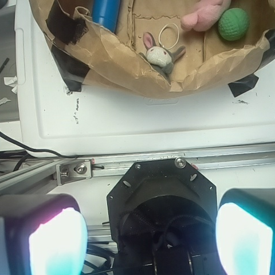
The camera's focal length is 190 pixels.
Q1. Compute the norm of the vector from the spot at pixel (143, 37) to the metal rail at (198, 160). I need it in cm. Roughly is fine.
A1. 19

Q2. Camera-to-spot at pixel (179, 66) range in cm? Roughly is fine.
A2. 26

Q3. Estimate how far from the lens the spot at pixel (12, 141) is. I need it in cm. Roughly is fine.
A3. 29

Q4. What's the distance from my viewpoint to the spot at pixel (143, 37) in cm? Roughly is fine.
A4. 26

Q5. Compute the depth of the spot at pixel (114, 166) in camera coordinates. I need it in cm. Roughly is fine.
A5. 28

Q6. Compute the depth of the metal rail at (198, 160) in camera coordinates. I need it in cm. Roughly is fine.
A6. 27

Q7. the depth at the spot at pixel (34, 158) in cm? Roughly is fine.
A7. 29

